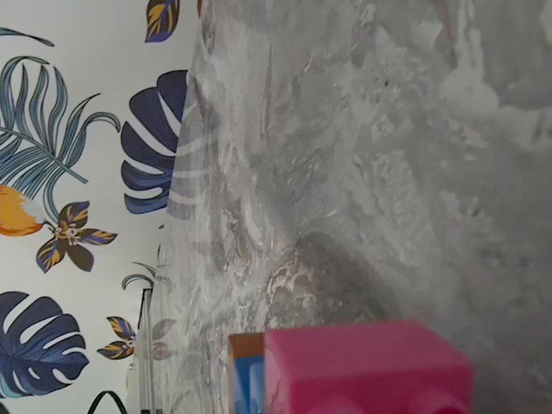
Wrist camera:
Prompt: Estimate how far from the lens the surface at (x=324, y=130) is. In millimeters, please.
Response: 151mm

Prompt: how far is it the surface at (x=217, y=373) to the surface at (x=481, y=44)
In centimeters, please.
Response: 20.9cm

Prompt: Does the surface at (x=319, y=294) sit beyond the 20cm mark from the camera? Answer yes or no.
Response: no

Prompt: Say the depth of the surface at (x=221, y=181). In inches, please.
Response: 10.9in

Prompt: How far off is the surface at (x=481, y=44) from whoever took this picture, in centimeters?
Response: 9.2cm

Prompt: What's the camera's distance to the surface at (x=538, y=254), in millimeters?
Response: 74mm

